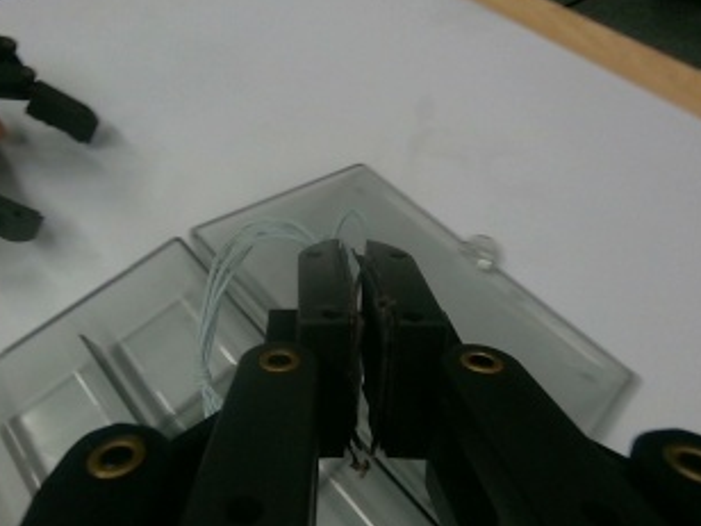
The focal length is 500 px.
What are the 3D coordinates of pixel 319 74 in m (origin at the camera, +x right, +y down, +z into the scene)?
(-0.023, -0.138, 0.359)

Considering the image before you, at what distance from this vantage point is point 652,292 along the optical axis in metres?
0.274

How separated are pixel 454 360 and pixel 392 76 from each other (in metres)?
0.323

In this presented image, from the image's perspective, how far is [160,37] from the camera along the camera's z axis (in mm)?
376

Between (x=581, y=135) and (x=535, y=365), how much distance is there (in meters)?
0.169

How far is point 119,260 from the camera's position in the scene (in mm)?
267

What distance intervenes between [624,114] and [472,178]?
0.408ft

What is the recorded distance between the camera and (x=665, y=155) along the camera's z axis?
328 millimetres

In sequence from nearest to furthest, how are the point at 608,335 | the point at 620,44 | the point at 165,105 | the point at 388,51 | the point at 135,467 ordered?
1. the point at 135,467
2. the point at 608,335
3. the point at 165,105
4. the point at 388,51
5. the point at 620,44

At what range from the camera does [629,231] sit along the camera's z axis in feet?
0.968

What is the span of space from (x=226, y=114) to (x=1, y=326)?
0.623 ft

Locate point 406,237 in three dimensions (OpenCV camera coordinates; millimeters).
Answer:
(31, -14, 284)

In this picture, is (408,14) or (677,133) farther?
(408,14)

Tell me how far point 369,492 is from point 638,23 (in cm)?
171.9

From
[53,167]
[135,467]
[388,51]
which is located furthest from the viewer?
[388,51]

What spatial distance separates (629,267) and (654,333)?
0.127 feet

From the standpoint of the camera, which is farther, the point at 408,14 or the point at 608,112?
the point at 408,14

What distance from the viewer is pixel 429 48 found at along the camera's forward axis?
1.244ft

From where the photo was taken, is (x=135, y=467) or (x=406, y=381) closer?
(x=135, y=467)

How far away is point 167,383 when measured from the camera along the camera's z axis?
231 mm

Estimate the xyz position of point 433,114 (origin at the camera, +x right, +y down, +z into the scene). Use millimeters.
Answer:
(55, -100, 340)

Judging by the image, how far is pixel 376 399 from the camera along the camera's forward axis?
83 millimetres

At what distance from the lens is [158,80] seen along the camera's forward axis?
13.74 inches
